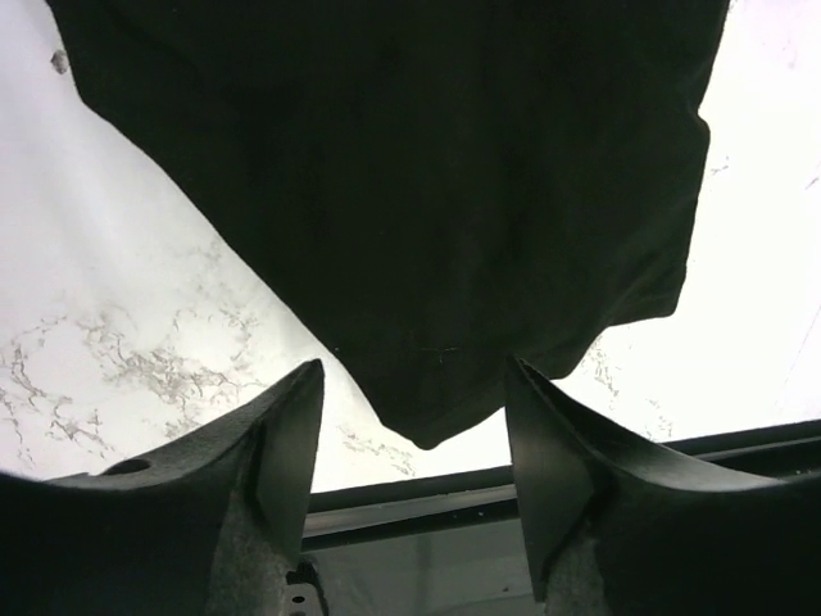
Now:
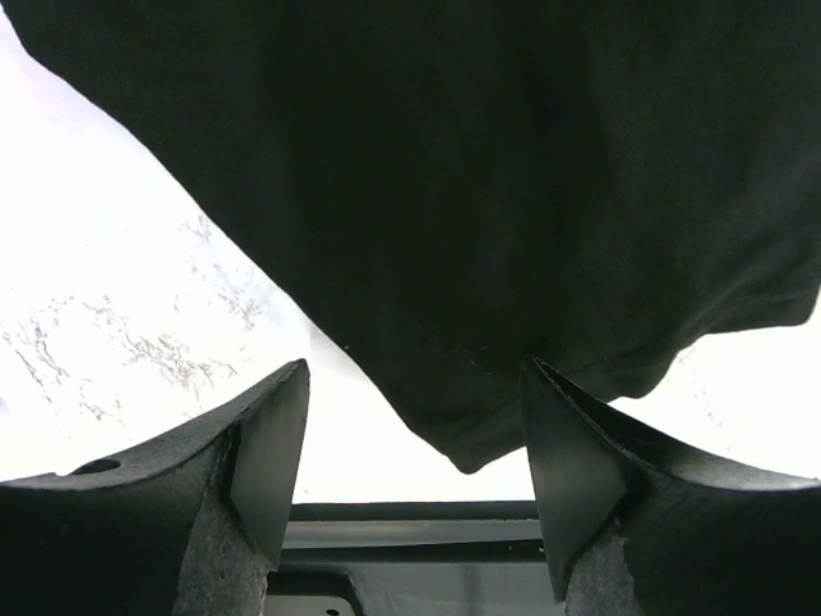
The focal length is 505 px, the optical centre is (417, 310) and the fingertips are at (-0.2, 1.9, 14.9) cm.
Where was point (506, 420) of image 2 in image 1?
[466, 409]
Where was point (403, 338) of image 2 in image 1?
[384, 340]
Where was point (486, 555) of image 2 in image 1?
[433, 525]
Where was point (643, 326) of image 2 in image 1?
[571, 322]
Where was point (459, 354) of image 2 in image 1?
[430, 354]
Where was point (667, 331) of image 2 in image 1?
[588, 326]
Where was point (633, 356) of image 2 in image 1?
[563, 347]
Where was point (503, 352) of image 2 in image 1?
[467, 351]
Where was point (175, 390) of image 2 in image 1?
[161, 401]
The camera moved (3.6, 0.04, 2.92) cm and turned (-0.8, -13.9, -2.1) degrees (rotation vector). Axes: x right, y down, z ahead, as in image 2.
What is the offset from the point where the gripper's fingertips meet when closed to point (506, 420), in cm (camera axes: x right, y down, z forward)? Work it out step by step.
Same point in image 1: (466, 409)
Lens distortion: small
Corrected for the turn = (466, 409) rotated by (0.8, 13.9, 2.1) degrees = (591, 411)
Parallax in x = 591 − 506 = 85 px
Pixels from centre = 591 − 417 = 174 px
Depth = (focal length × move right − pixels from centre × move ahead) ÷ parallax = (505 × 3.6 − 174 × 2.92) ÷ 85 = (1818 − 508.08) ÷ 85 = 1309.92 ÷ 85 = 15.4 cm
Right of the camera = (x − centre x) × depth ÷ focal length = (506 − 417) × 15.4 ÷ 505 = 2.7 cm
Down from the camera = (y − centre y) × depth ÷ focal length = (420 − 310) × 15.4 ÷ 505 = 3.4 cm
From the fingertips = (right, down, depth) − fingertips = (2.7, 3.4, 15.4) − (-0.2, 1.9, 14.9) = (2.9, 1.5, 0.5) cm
Between the fingers? maybe
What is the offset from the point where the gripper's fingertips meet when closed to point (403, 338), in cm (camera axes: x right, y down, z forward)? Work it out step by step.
Same point in image 1: (384, 340)
Lens distortion: small
Corrected for the turn = (384, 340) rotated by (0.8, 13.9, 2.1) degrees = (506, 334)
Parallax in x = 506 − 403 = 103 px
Pixels from centre = 506 − 417 = 89 px
Depth = (focal length × move right − pixels from centre × move ahead) ÷ parallax = (505 × 3.6 − 89 × 2.92) ÷ 103 = (1818 − 259.88) ÷ 103 = 1558.12 ÷ 103 = 15.1 cm
Right of the camera = (x − centre x) × depth ÷ focal length = (403 − 417) × 15.1 ÷ 505 = -0.4 cm
Down from the camera = (y − centre y) × depth ÷ focal length = (338 − 310) × 15.1 ÷ 505 = 0.8 cm
From the fingertips = (right, down, depth) − fingertips = (-0.4, 0.8, 15.1) − (-0.2, 1.9, 14.9) = (-0.2, -1.1, 0.2) cm
Between the fingers? maybe
